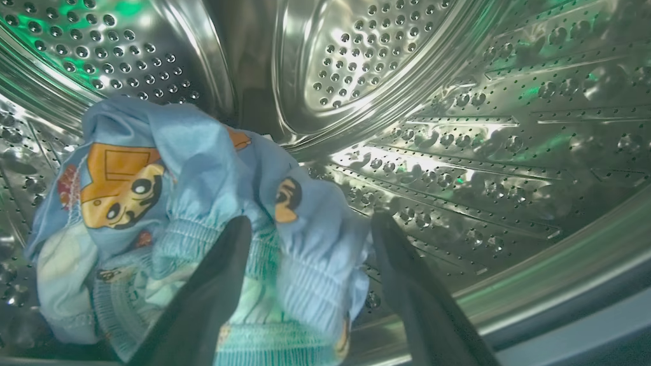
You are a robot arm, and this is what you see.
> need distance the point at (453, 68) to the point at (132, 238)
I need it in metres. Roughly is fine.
~0.30 metres
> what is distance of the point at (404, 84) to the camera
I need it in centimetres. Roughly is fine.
It's roughly 32 centimetres from the lens.
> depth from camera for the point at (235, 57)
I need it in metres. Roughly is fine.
Roughly 0.27 metres from the viewpoint.
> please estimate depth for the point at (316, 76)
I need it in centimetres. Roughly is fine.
The depth is 30 centimetres.
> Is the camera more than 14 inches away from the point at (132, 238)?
no
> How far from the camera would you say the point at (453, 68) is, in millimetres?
The camera is 302 millimetres from the point at (453, 68).
